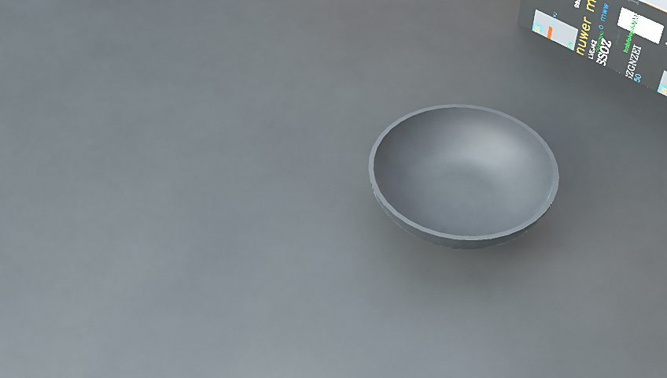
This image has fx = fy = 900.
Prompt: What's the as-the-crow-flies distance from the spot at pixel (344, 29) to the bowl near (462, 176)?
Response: 17.8 cm

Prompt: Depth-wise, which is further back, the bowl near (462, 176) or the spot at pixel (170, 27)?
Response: the spot at pixel (170, 27)

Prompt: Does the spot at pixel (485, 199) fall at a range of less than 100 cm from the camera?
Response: yes

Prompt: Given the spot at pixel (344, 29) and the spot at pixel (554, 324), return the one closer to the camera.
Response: the spot at pixel (554, 324)

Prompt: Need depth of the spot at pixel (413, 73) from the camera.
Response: 66.0 cm

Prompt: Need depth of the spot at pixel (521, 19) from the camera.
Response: 69.2 cm

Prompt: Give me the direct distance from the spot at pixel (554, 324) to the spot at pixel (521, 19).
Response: 27.6 cm

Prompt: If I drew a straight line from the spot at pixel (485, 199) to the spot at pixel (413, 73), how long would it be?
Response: 13.4 cm

